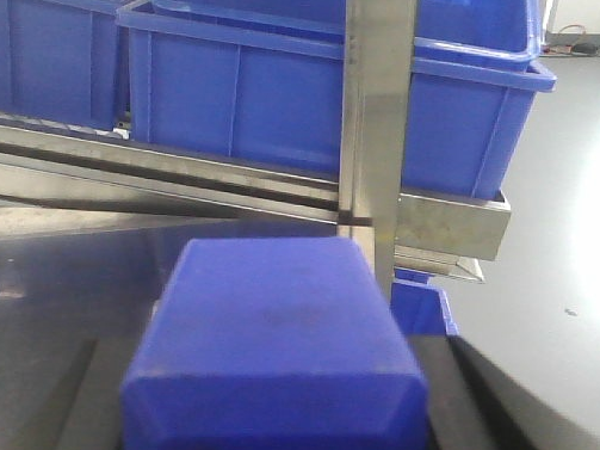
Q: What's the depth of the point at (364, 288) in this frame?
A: 3.9 in.
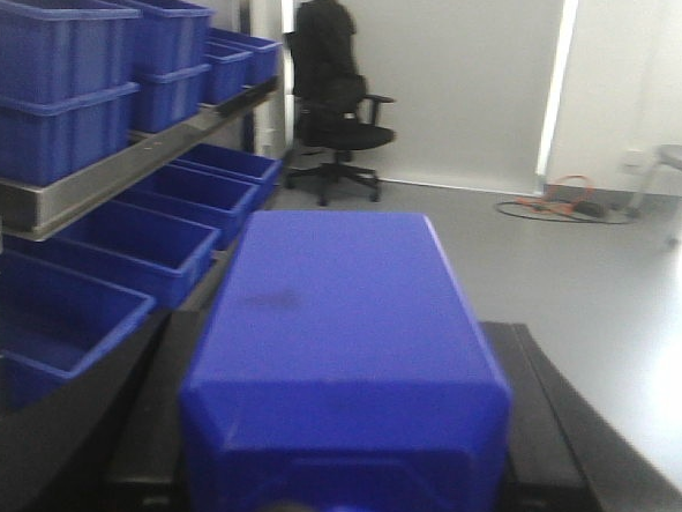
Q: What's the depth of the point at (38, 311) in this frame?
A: 56.4 in.
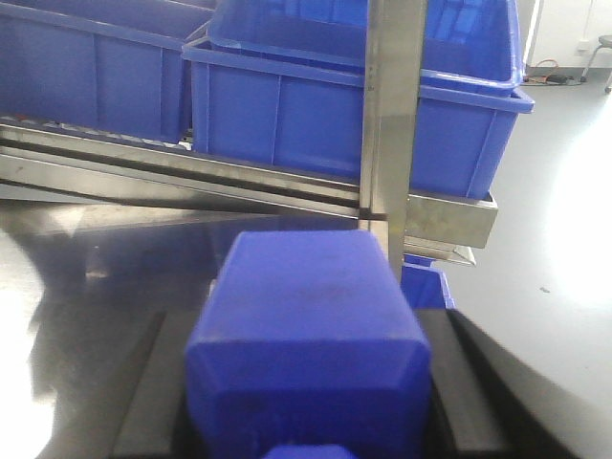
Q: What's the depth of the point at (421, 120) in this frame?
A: 25.6 in.
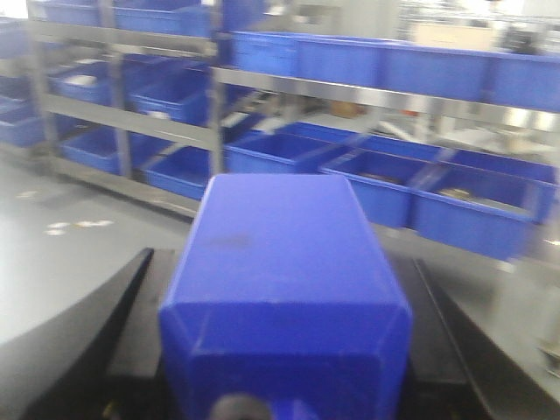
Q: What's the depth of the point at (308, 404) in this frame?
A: 3.0 in.
